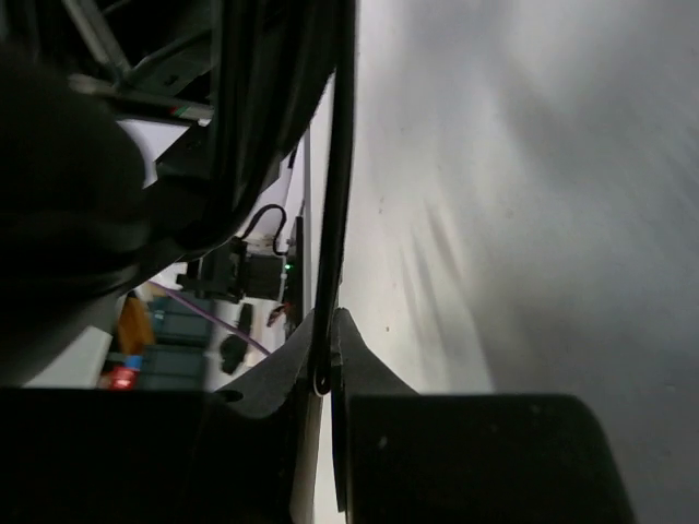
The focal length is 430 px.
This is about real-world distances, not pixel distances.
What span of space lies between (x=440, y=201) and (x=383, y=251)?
0.236 feet

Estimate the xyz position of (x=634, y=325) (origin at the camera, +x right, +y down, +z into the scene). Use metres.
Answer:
(0.055, 0.011, 0.082)

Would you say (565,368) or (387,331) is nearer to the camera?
(565,368)

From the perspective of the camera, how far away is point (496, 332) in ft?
0.42

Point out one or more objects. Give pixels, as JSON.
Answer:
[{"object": "dark earcup", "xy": [66, 197]}, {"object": "cable", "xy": [340, 186]}]

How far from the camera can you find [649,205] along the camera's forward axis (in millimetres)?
82

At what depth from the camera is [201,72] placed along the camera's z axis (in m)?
0.15

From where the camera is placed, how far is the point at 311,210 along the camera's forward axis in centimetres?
55.9

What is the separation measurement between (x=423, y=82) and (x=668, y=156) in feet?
0.49

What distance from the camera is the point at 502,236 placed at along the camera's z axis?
129 mm

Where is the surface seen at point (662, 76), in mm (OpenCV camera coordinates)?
(61, -37, 82)

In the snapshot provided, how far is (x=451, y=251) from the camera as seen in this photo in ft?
0.53

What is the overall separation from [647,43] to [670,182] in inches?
1.23

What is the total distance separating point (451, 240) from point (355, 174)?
187 mm

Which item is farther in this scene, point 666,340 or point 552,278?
point 552,278

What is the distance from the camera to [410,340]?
191 millimetres

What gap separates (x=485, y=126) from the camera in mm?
147

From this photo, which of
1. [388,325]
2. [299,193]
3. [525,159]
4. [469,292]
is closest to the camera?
[525,159]
